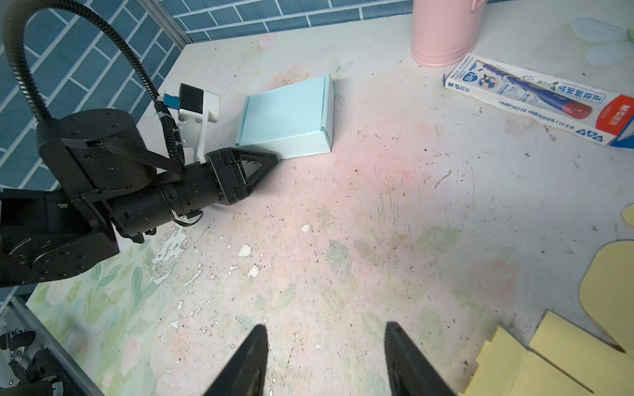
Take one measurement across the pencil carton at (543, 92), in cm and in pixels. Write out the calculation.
Real size ~ 5.6 cm
Opposite edges: (536, 121), (548, 75)
Size in the image = sqrt((548 - 536)**2 + (121 - 75)**2) = 48 px
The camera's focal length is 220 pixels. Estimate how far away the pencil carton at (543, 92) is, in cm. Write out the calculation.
Depth = focal length * real size / size in the image = 220 * 5.6 / 48 = 25.7 cm
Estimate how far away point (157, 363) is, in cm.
31.9
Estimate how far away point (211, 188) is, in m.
0.28
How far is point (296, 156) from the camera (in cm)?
36.9
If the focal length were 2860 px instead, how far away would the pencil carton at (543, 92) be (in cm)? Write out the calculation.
Depth = focal length * real size / size in the image = 2860 * 5.6 / 48 = 333.7 cm
